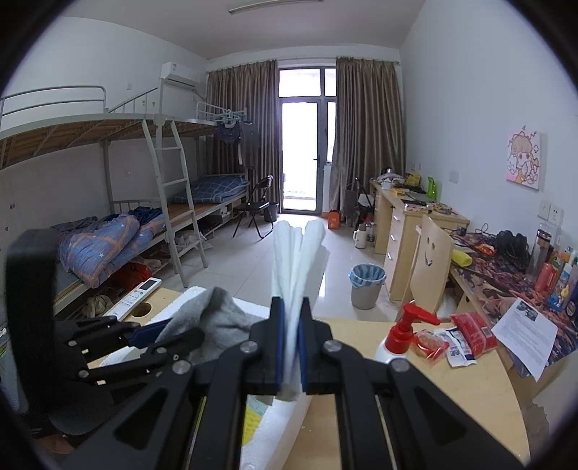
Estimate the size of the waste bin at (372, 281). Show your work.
True span ≈ 35.6 cm
Opposite edges: (359, 309), (370, 263)
Span in the image = √((370 - 359)² + (309 - 263)²) = 47 px
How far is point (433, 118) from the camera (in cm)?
171.5
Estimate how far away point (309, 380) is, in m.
0.066
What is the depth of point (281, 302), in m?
0.110
